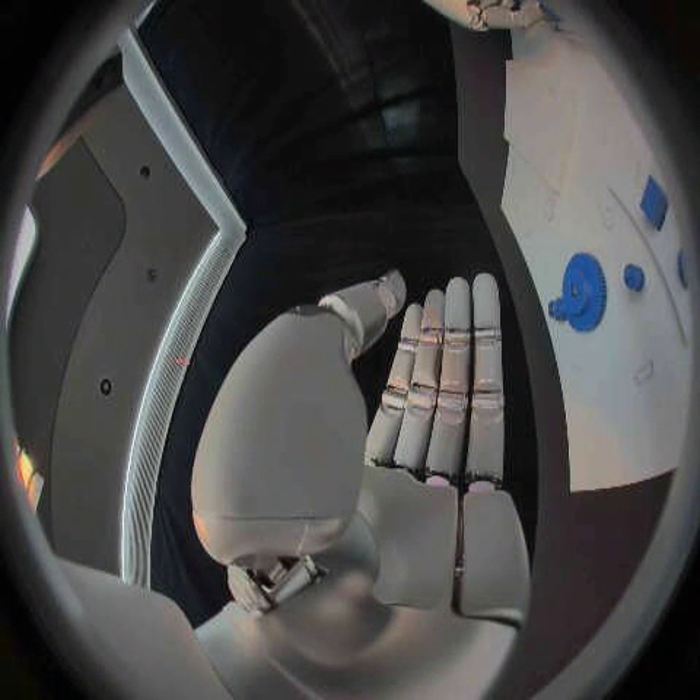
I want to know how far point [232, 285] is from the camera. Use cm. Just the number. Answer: 118
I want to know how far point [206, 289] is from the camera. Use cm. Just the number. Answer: 121
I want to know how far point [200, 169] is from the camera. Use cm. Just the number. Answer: 115
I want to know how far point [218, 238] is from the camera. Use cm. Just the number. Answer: 128
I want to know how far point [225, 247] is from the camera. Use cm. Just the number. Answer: 132
